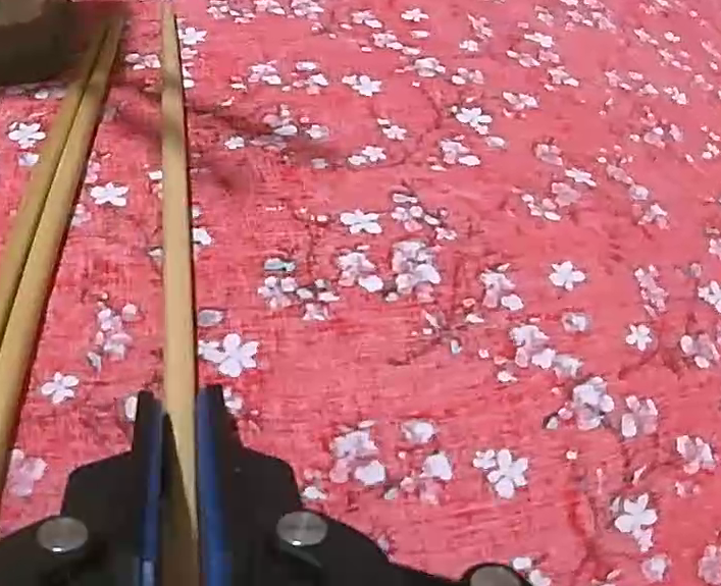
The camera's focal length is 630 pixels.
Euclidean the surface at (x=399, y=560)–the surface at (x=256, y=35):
18.1 cm
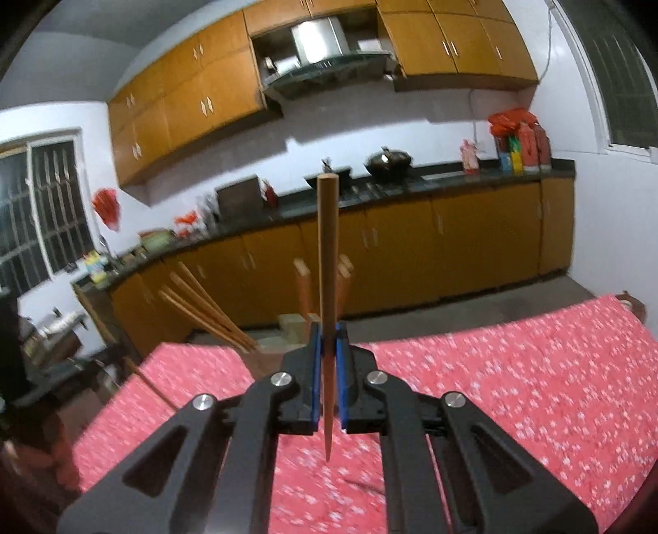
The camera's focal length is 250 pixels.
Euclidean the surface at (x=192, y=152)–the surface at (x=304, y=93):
104.7 cm
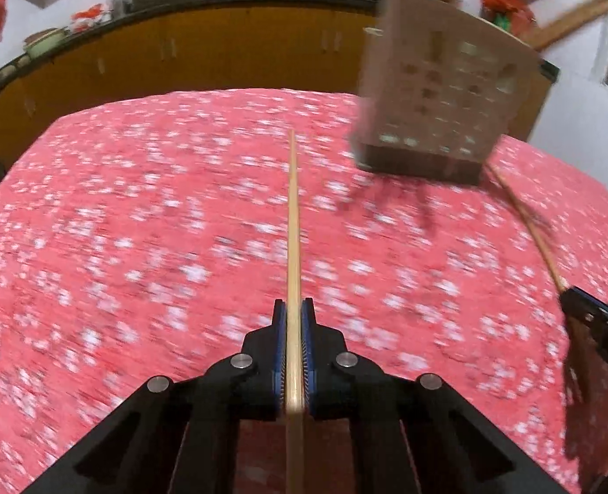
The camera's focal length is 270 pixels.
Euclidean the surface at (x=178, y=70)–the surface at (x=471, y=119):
132.6 cm
